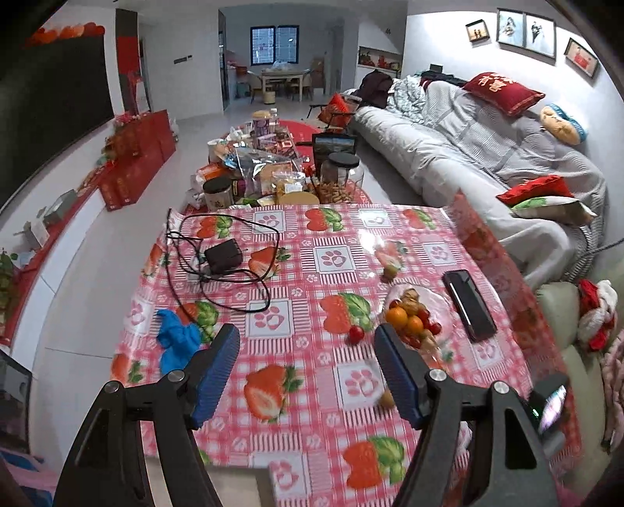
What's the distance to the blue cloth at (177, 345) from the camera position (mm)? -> 310mm
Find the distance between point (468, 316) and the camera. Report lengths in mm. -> 366mm
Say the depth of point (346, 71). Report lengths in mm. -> 3554mm
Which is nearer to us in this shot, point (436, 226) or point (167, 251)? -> point (167, 251)
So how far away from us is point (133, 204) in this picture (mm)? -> 1577mm
